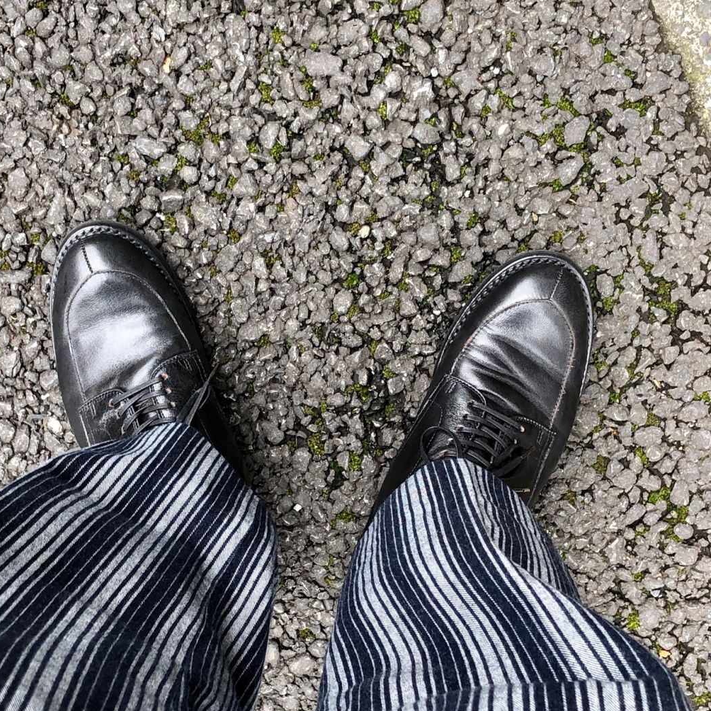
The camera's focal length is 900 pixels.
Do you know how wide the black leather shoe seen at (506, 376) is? I'd estimate 4.3 in.
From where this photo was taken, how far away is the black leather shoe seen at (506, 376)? 27.3 in from the camera.
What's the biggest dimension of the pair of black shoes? Maybe 15.6 in.
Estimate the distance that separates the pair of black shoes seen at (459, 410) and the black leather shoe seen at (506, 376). 2.0 in
